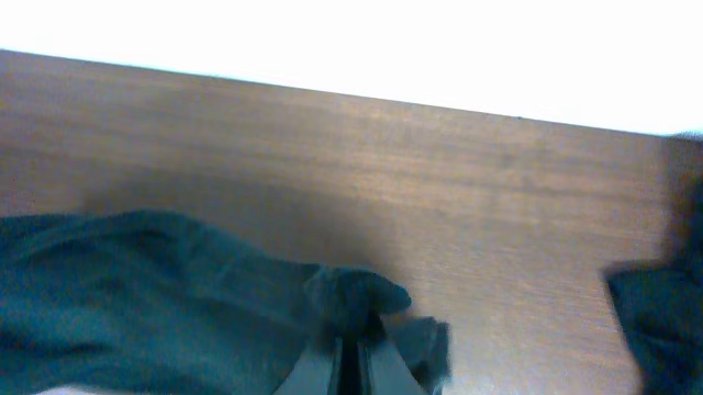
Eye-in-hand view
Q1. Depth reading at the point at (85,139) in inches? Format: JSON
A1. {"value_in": 18.3}

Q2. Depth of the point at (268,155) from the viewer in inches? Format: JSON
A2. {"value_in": 17.8}

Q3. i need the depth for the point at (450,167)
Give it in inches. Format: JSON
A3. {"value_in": 17.5}

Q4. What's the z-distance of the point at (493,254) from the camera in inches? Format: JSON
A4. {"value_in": 16.0}

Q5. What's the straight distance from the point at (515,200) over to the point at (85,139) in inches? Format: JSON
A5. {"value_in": 21.8}

